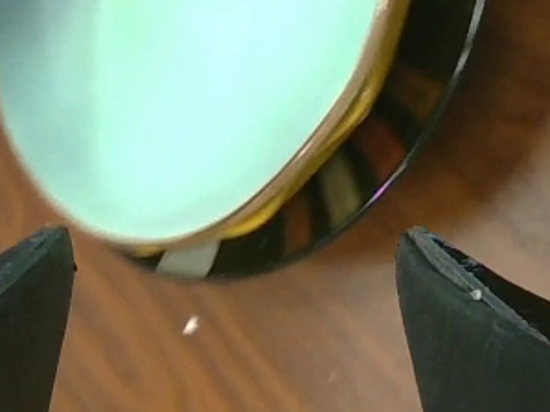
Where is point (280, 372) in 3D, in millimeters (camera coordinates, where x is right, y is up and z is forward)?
(2, -66, 295)

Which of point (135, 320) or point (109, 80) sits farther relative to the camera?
point (135, 320)

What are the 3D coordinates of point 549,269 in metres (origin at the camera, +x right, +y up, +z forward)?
(0.087, -0.020, 0.235)

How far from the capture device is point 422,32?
211mm

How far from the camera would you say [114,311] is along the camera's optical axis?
35.5 centimetres

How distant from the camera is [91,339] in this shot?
1.198 feet

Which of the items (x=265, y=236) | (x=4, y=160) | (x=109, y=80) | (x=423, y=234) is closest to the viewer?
(x=423, y=234)

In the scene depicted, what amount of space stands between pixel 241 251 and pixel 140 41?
8.4 cm

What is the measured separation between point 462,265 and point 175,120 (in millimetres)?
140

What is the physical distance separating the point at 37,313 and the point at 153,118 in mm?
131

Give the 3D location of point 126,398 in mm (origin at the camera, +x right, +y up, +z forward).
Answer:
(-71, -91, 348)

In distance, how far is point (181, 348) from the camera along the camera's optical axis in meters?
0.328

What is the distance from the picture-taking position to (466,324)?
106 millimetres

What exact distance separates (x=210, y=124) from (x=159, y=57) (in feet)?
0.125

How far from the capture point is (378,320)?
0.270 meters

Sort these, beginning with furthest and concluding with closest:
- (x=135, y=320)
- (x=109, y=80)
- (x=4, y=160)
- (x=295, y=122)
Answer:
(x=4, y=160), (x=135, y=320), (x=109, y=80), (x=295, y=122)

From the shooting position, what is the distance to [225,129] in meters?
0.224

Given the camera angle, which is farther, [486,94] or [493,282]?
[486,94]

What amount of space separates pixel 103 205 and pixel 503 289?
0.564 feet

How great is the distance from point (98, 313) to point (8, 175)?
112mm

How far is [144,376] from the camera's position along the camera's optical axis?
341 mm

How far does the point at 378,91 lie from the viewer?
214 millimetres

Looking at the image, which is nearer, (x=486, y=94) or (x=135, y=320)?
(x=486, y=94)
